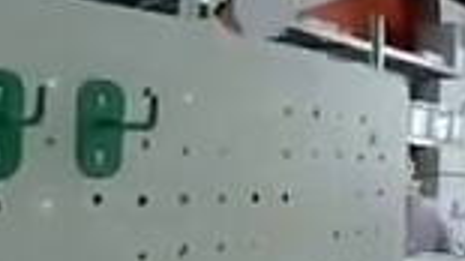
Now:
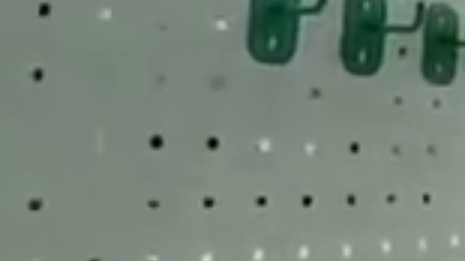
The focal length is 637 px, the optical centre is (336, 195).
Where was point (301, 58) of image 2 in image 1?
out of view
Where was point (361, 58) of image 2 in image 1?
out of view
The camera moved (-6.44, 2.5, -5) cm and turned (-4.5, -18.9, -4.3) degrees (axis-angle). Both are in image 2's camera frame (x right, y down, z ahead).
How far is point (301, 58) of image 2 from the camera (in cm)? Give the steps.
Same point in image 1: out of view, so can't triangulate
Depth: about 29.1 cm
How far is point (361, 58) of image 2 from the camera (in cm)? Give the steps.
Same point in image 1: out of view, so can't triangulate
Depth: about 31.0 cm
